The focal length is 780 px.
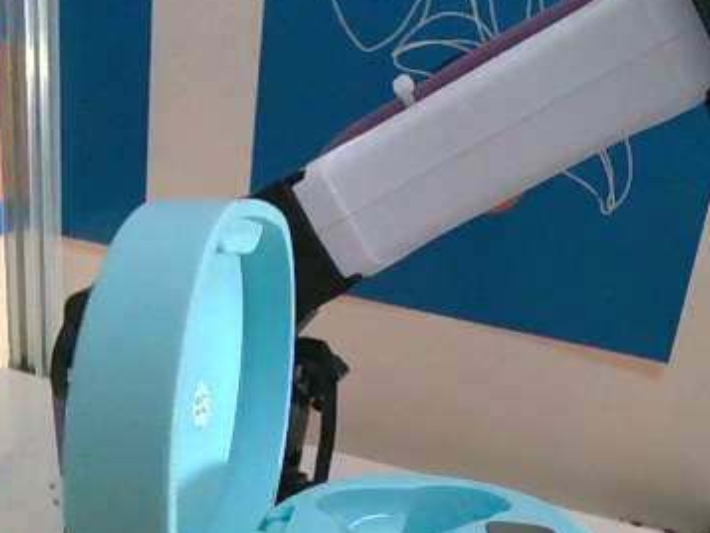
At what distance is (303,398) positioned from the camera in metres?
0.384

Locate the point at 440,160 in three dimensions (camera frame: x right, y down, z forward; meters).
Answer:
(0.037, -0.045, 0.335)

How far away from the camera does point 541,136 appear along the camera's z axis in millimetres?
325

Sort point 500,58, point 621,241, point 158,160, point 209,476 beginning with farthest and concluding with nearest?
point 158,160 → point 621,241 → point 500,58 → point 209,476

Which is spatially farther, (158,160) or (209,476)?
(158,160)

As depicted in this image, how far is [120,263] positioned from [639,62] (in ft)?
0.946

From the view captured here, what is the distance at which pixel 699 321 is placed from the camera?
664 mm

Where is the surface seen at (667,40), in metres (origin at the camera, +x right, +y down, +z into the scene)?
(0.122, -0.088, 0.303)

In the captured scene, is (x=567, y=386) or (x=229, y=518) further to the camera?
(x=567, y=386)

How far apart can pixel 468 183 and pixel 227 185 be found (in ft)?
1.578

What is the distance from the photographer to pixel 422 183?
339 mm

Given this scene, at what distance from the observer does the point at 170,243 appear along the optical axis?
66 millimetres

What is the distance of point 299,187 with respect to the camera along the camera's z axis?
345 millimetres

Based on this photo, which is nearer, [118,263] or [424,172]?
[118,263]

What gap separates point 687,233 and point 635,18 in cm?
39.8

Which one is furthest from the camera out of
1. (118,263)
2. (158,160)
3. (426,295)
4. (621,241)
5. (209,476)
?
(158,160)

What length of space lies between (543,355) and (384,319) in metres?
0.156

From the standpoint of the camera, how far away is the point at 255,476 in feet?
0.320

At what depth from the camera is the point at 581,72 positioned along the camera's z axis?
315 mm

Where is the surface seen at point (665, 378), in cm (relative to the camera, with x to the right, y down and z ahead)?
(28.2, 10.2, 68.4)

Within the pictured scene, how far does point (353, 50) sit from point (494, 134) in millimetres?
417

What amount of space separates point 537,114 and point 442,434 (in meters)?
0.497

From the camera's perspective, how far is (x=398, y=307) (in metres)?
0.751
